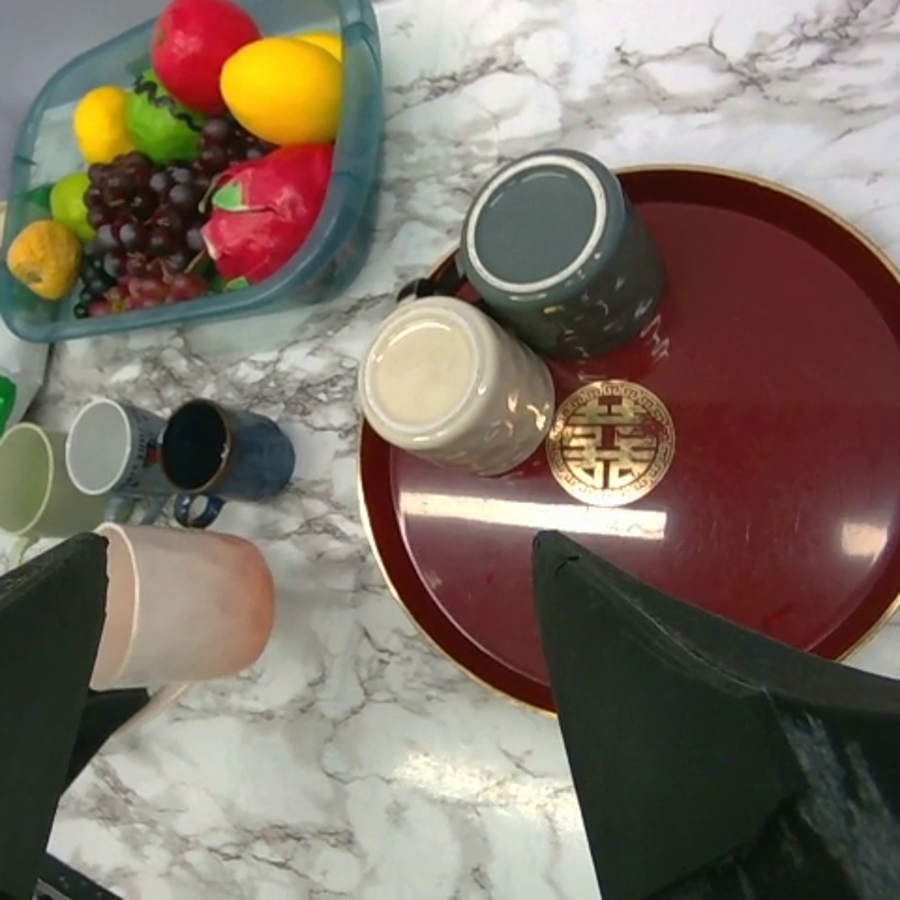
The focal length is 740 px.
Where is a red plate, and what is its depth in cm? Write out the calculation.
Location: (788, 357)
Edge pixels: (471, 672), (889, 263)
Span in pixels = sqrt((889 - 471)**2 + (672 - 263)**2) = 585 px
Physical span ~ 28.8 cm
Distance = focal length * physical span / span in pixels = 740 * 28.8 / 585 = 36.4 cm
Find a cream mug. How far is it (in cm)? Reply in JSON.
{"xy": [450, 389], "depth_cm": 37.4}
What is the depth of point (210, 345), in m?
0.60
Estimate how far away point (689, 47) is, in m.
0.42
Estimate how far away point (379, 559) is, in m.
0.45
